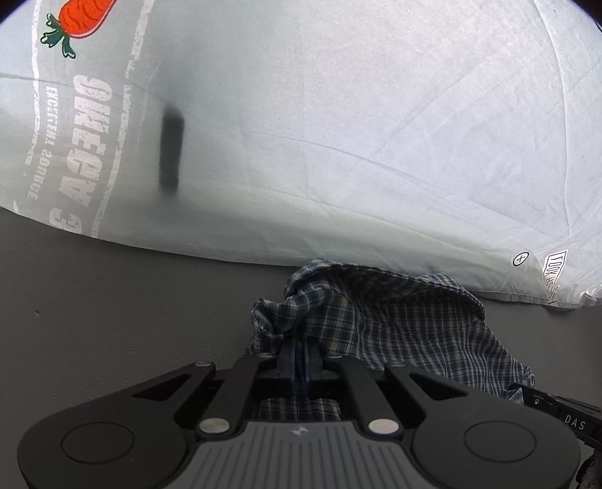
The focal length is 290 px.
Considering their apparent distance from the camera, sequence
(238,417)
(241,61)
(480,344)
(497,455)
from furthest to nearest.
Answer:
(480,344), (241,61), (238,417), (497,455)

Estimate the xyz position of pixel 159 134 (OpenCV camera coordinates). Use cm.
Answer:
(-8.4, -6.8, 14.9)

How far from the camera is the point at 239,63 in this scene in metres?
0.117

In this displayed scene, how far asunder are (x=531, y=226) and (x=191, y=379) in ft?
1.030

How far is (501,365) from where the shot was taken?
19.2cm

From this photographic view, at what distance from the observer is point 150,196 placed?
0.175 meters

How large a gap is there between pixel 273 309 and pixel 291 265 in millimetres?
88

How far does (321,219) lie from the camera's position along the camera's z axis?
0.212 meters

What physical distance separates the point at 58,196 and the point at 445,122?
0.833ft

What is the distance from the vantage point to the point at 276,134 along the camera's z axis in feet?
0.506

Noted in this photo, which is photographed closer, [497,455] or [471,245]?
[497,455]

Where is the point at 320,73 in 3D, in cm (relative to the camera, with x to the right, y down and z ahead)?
(0.9, -8.4, 12.1)

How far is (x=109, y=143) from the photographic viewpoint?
0.147 metres

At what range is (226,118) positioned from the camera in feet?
0.475

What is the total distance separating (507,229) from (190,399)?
0.290m

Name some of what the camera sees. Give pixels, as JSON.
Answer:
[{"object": "carrot", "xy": [84, 13]}]

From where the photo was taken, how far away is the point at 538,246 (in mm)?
262
